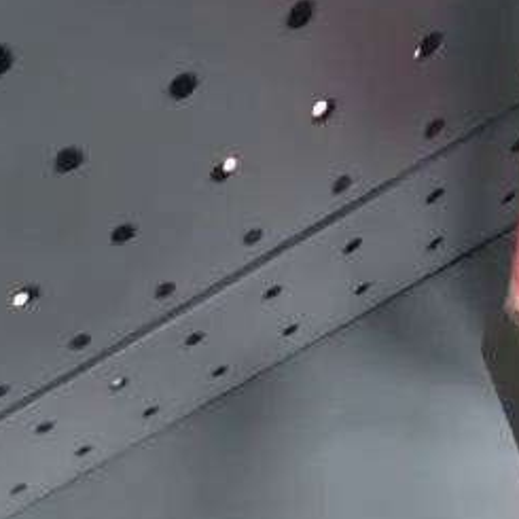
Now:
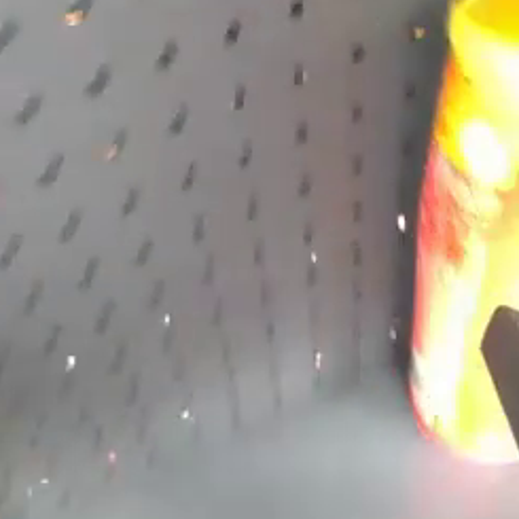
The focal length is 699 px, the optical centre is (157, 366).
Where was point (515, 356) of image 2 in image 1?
on the gripper
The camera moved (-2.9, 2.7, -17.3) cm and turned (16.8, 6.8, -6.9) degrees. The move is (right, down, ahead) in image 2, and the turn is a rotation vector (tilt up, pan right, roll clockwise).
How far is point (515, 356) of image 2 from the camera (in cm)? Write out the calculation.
In image 1: it moves with the camera, so can't triangulate
Estimated depth ≈ 11.3 cm
